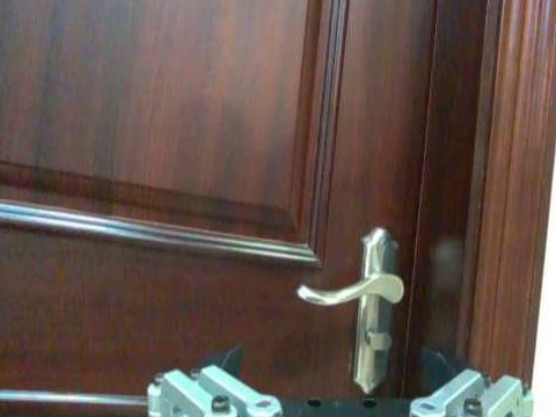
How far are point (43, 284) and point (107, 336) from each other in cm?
7.3

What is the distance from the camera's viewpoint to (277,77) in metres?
0.438

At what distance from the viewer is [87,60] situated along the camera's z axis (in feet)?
1.344

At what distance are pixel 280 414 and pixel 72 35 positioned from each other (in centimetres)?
39.7

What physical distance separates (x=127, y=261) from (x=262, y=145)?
0.567ft

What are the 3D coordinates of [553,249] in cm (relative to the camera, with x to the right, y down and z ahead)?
(29.6, 3.3, 37.5)

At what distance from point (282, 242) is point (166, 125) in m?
0.159

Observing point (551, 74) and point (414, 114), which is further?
point (414, 114)

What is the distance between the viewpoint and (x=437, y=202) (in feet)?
1.383

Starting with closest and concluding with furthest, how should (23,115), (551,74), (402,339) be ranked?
(551,74), (23,115), (402,339)

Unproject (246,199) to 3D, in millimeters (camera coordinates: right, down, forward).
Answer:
(-35, -7, 434)

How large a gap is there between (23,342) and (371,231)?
384 millimetres

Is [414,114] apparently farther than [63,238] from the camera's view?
Yes

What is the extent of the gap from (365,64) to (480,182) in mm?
173

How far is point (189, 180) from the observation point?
42.5cm

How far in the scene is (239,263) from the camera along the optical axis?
43.0 centimetres

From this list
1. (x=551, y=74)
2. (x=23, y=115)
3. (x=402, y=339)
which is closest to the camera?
(x=551, y=74)

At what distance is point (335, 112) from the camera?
446 millimetres

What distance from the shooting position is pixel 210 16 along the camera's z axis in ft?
1.402

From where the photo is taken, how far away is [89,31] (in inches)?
16.14

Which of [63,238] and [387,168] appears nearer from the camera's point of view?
[63,238]

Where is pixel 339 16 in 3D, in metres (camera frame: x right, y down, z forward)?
(0.074, -0.170, 0.447)

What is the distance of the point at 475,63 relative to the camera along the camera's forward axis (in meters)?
0.386
